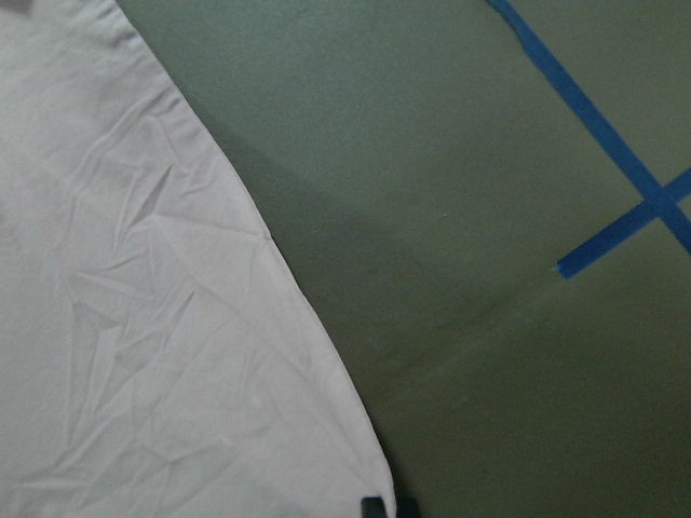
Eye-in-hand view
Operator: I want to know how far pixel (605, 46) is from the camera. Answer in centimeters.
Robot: roughly 25.3 cm
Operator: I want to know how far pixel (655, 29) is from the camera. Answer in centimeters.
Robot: roughly 25.1 cm
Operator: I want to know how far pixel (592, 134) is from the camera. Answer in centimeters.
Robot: roughly 24.9 cm
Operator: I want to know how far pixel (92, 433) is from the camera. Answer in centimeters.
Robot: roughly 26.3 cm
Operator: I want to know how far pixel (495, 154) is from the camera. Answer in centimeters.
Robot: roughly 25.4 cm
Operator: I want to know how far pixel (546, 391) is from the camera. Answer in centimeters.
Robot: roughly 23.9 cm
